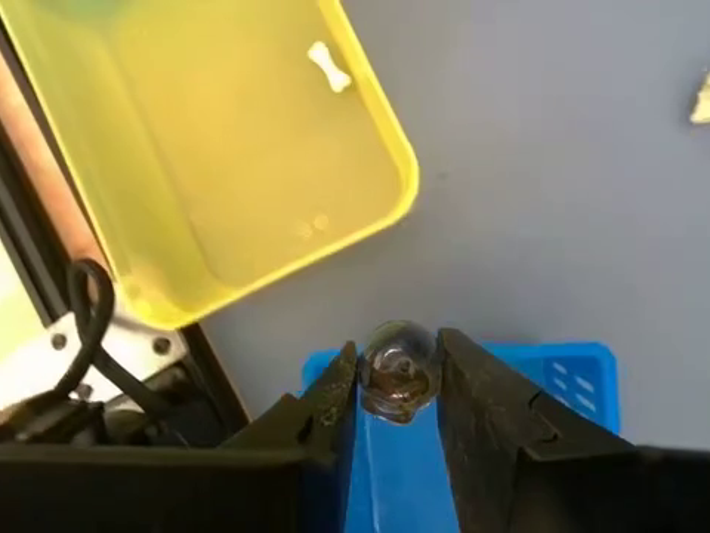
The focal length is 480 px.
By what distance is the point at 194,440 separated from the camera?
21.5 centimetres

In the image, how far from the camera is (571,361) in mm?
190

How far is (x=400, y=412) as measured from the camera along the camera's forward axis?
9.3 cm

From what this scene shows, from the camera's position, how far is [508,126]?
0.731 feet

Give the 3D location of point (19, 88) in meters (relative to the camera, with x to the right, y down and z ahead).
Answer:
(-0.194, -0.103, 0.266)

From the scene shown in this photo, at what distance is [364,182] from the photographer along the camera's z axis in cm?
23.4

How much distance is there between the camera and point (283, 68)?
0.238 m

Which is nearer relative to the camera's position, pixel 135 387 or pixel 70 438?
pixel 70 438

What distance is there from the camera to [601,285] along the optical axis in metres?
0.219

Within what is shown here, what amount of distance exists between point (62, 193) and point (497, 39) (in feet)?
0.801

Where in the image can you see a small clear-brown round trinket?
[395,375]

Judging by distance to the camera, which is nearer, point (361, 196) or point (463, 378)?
point (463, 378)

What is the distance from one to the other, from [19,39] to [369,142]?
15.8 cm

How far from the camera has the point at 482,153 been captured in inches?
8.88

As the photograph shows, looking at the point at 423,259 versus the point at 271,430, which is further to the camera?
the point at 423,259

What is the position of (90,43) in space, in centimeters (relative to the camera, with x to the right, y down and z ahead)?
(-13.8, -11.6, 24.3)

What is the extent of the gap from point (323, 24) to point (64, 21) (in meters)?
0.129

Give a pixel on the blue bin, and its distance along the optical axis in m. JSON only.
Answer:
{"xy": [565, 376], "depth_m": 0.199}

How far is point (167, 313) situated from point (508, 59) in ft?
0.616
